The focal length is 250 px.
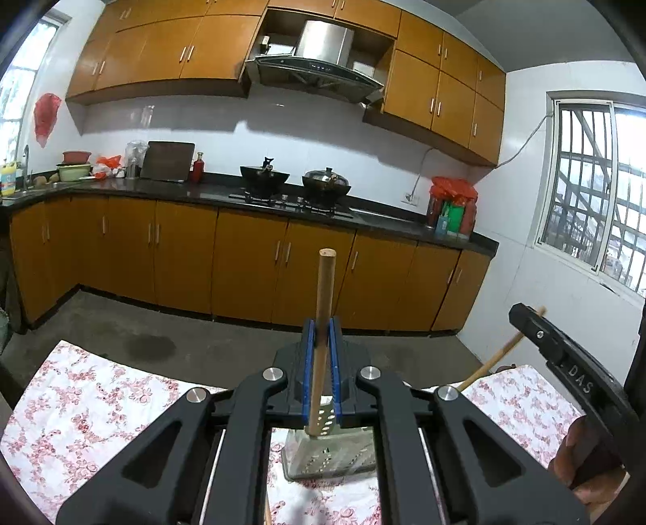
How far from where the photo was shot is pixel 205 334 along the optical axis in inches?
52.20

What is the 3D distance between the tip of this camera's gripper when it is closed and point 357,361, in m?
0.043

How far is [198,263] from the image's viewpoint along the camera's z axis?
1.287 m

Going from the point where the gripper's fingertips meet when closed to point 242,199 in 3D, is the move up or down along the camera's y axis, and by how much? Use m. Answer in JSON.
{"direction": "up", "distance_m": 0.385}

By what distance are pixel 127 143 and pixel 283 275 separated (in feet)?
5.616

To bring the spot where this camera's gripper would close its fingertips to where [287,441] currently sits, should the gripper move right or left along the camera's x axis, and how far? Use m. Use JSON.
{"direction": "left", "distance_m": 0.041}

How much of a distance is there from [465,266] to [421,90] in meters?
1.294

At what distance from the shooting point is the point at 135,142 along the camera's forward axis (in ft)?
4.362

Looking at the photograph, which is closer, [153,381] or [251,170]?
[153,381]

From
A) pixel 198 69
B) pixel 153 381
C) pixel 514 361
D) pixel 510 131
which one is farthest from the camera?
pixel 510 131

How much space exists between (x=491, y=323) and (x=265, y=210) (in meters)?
1.783

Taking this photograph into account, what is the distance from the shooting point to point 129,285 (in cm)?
124.9

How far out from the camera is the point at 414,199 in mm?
1969

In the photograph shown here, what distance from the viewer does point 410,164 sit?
1861 mm

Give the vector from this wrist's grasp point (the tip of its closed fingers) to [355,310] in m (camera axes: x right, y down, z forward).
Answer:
(0.211, 0.272, 1.439)

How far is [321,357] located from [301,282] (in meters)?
1.315

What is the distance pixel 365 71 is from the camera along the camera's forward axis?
1.528 m

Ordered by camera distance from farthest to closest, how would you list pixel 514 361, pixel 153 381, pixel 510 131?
pixel 510 131
pixel 514 361
pixel 153 381

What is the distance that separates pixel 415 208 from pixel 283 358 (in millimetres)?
2129

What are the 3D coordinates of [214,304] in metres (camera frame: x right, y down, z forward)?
(-0.654, 0.255, 1.404)

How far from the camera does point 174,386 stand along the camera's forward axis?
12.19 inches

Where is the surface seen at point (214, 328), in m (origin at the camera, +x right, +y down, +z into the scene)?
(-0.663, 0.409, 1.406)

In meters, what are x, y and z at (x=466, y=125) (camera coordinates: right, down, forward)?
(1.093, -1.031, 1.442)

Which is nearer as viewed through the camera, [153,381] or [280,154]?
[153,381]

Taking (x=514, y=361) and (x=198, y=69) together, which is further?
(x=514, y=361)

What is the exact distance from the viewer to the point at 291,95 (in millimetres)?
1532

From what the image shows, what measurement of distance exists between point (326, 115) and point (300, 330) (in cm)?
154.4
